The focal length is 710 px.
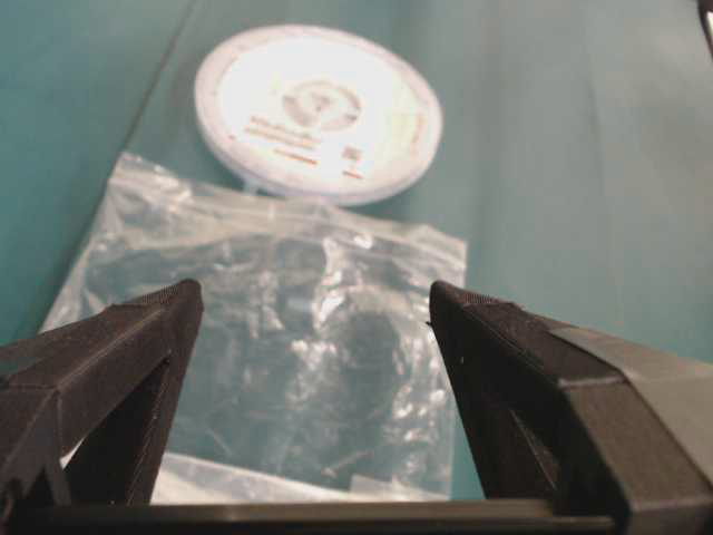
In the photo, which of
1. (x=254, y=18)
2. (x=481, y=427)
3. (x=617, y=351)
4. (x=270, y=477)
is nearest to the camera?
(x=617, y=351)

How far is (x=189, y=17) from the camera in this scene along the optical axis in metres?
0.521

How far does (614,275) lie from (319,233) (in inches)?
7.37

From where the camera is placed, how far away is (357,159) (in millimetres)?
453

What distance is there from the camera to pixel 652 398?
8.0 centimetres

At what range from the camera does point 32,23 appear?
48.7 centimetres

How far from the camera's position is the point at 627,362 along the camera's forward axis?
8.9cm

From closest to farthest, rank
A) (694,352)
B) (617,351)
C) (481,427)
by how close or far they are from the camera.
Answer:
(617,351)
(481,427)
(694,352)

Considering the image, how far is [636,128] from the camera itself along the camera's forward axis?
1.751ft

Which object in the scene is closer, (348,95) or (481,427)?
(481,427)

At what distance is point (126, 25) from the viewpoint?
50.3 centimetres

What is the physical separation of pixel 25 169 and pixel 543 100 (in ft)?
1.193

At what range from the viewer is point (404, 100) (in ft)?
1.624

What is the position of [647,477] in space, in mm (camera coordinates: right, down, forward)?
(29, 21, 68)

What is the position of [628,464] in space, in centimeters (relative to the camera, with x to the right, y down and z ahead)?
(2.8, 2.0, 7.1)

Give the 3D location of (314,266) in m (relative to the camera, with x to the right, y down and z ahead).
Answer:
(-0.017, 0.002, 0.403)

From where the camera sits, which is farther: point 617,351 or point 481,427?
point 481,427

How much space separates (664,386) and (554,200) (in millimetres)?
408

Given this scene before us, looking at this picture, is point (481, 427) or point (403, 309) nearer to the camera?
point (481, 427)

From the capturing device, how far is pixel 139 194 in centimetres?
41.0

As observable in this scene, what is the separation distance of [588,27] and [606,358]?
1.916ft

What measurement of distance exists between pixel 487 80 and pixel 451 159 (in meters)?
0.096

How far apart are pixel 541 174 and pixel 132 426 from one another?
0.411 metres
